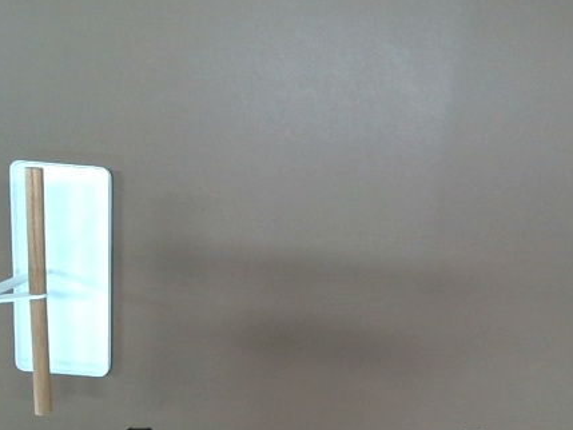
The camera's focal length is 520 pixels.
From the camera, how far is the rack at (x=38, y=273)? Around 19.6 inches.
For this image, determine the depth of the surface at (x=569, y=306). Around 21.7 inches.
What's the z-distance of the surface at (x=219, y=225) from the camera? Around 22.8 inches.
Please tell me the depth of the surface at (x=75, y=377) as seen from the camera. Around 24.3 inches.
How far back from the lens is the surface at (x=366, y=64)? Around 21.5 inches.
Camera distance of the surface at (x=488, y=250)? Around 21.8 inches.
